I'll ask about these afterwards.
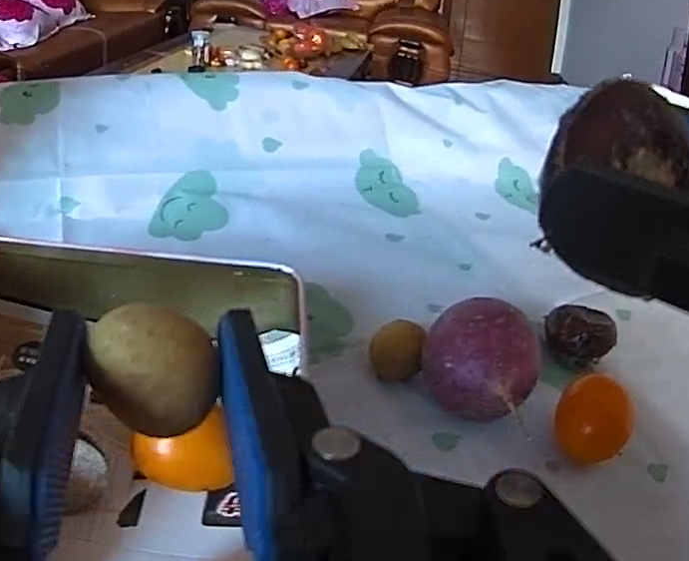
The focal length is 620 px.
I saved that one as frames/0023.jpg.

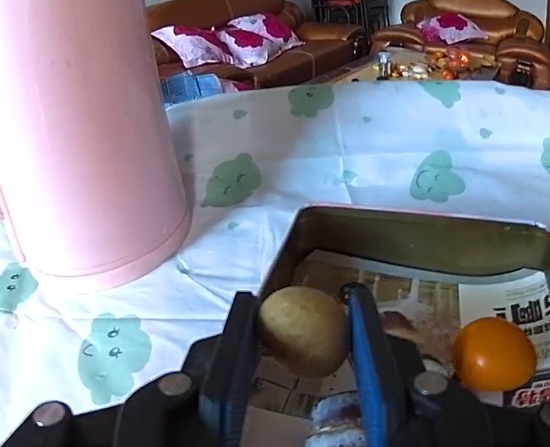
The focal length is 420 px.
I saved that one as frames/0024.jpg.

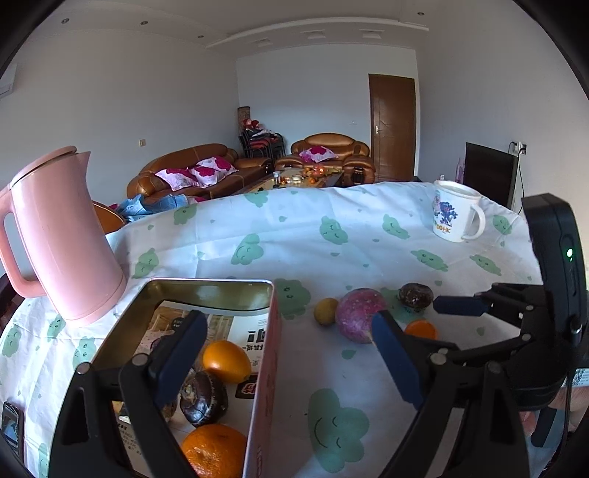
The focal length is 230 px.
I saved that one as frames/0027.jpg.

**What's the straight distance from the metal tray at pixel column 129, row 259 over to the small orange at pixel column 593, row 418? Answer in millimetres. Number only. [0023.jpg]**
205

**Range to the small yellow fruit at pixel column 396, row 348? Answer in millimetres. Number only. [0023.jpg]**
266

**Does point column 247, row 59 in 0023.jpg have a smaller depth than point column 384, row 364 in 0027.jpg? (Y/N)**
N

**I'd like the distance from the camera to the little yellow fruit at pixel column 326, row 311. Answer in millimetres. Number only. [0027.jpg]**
207

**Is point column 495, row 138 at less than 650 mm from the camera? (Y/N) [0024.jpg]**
Y

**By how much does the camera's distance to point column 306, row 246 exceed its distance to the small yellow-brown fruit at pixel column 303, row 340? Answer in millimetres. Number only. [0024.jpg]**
150

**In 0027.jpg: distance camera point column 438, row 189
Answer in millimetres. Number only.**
328

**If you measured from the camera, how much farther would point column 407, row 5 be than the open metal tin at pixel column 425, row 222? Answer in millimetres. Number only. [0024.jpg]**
3263

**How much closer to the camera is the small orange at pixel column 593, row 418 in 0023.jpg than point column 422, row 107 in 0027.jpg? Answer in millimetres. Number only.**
2642

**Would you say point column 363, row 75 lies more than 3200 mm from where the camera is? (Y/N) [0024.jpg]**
N

